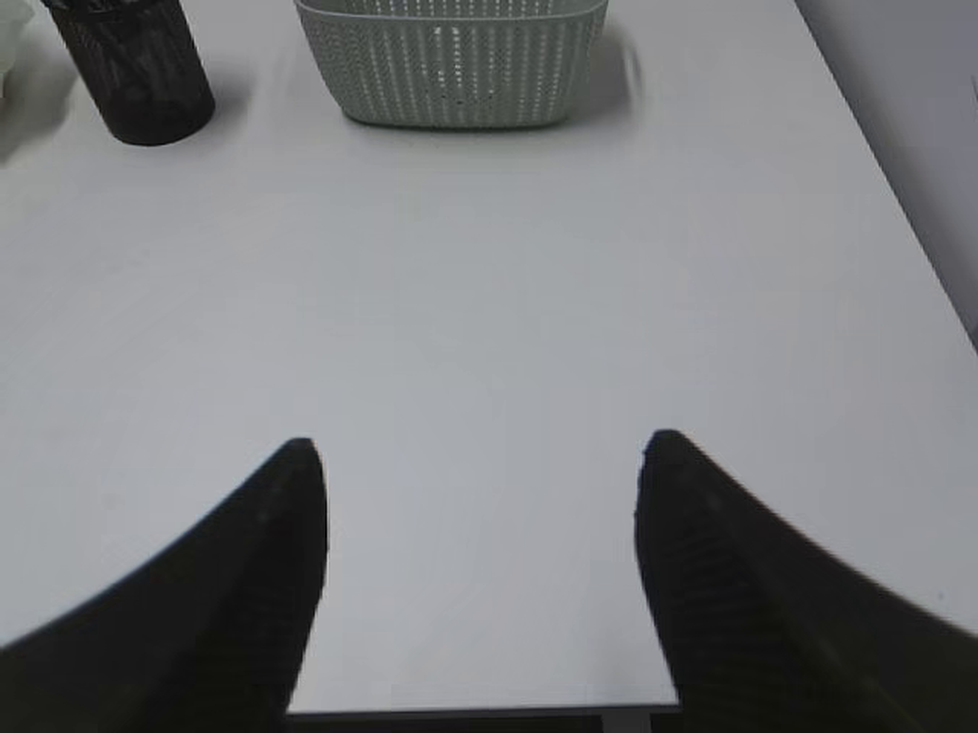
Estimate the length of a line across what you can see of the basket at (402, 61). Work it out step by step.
Physical size ≈ 17.0 cm
Edge pixels: (318, 64), (589, 64)
Apparent size = 589 − 318 = 271 px
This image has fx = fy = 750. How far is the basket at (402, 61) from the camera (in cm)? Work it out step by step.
Distance = focal length × physical size / apparent size = 750 × 17.0 / 271 = 47.0 cm
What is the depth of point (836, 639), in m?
0.067
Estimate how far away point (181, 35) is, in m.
0.472
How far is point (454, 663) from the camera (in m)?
0.307
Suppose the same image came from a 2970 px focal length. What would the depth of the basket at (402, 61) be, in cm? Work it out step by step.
Distance = focal length × physical size / apparent size = 2970 × 17.0 / 271 = 186.3 cm
